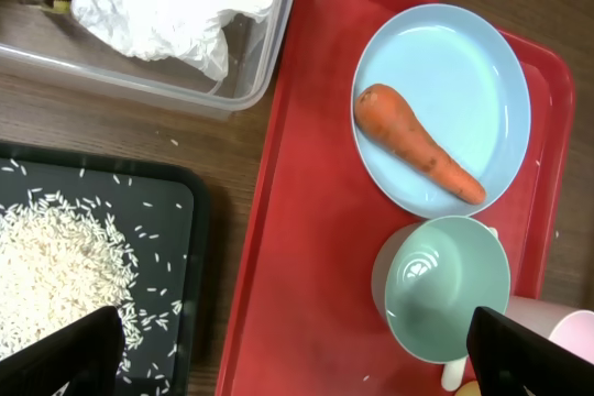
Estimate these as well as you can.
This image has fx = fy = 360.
Is the x-value of the carrot larger than that of the pink cup in the image? -> no
Tapping the carrot on its left side as the camera sees it: will that move the carrot away from the pink cup? -> no
After applying np.flipud to the image, which would appear higher, the carrot or the pink cup? -> the pink cup
